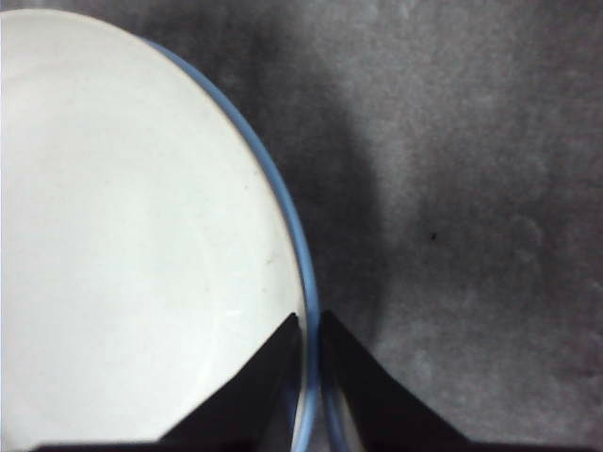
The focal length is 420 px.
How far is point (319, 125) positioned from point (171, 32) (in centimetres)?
7.9

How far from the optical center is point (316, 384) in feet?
0.380

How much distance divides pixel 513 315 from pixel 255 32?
5.25 inches

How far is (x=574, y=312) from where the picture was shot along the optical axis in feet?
0.393

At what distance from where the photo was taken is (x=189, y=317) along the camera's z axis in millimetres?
155

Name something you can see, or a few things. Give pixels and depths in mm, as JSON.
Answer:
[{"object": "blue plate", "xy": [289, 220], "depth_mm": 123}, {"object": "white plate", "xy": [122, 236], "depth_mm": 163}]

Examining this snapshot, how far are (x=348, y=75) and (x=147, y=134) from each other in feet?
0.242

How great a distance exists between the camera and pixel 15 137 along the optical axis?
0.551 ft

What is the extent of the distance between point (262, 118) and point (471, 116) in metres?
0.073

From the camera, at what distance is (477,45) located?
133 mm

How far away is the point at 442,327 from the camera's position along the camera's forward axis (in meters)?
0.133

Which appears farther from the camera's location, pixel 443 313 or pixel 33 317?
pixel 33 317

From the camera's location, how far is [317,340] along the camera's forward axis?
0.114 m

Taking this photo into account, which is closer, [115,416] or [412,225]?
[412,225]

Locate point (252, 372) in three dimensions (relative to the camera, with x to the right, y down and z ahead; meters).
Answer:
(-0.011, 0.030, 0.087)

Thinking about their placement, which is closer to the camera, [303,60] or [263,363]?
[263,363]

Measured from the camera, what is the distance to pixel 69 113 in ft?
0.526

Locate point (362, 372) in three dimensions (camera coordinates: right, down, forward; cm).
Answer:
(1.1, 3.0, 8.6)
